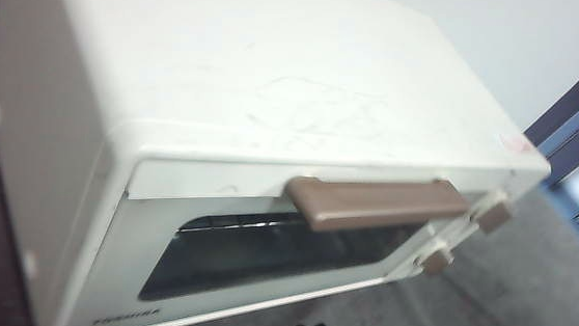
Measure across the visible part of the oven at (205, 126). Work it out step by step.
Actual span ≈ 38.8 cm
Opposite edges: (0, 171), (472, 70)
Apparent span = √((472 - 0)² + (171 - 70)²) = 483 px
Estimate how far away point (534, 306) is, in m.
0.662
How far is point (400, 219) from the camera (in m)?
0.263
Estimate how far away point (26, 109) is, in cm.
26.3
